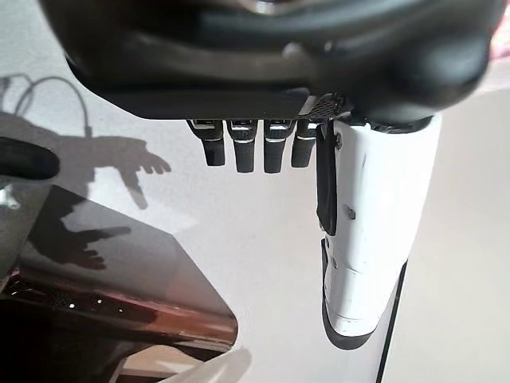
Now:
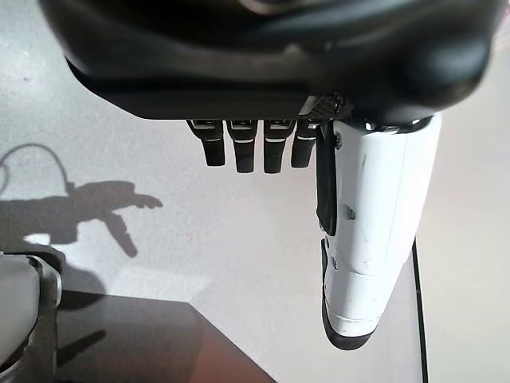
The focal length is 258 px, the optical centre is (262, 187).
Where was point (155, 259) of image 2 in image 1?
[149, 187]
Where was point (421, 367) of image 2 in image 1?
[383, 364]
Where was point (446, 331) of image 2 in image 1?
[418, 339]
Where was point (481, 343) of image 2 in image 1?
[448, 359]
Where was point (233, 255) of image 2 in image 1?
[224, 206]
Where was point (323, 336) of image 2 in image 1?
[293, 305]
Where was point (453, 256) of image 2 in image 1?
[448, 272]
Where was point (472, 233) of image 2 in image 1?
[476, 254]
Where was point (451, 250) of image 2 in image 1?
[448, 266]
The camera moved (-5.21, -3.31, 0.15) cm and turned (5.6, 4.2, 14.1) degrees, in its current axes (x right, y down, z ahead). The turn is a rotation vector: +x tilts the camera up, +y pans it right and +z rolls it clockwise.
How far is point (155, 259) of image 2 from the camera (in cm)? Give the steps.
Same point in image 1: (149, 187)
Lens distortion: small
Corrected for the turn = (149, 187) rotated by (-5.6, -4.2, -14.1) degrees = (131, 244)
Shift in x = 131 - 155 = -24 px
Pixels from centre = 131 - 262 = -131 px
Depth = (focal length · move right - pixels from centre · move ahead) / shift = (258 · (-5.21) - (-131) · 0.15) / (-24) = (-1344.18 - (-19.65)) / (-24) = -1324.53 / (-24) = 55.2 cm
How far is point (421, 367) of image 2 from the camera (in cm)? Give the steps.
Same point in image 1: (383, 364)
Lens distortion: small
Corrected for the turn = (383, 364) rotated by (-5.6, -4.2, -14.1) degrees = (411, 361)
Shift in x = 411 - 421 = -10 px
Pixels from centre = 411 - 262 = 149 px
Depth = (focal length · move right - pixels from centre · move ahead) / shift = (258 · (-5.21) - 149 · 0.15) / (-10) = (-1344.18 - 22.35) / (-10) = -1366.53 / (-10) = 136.7 cm
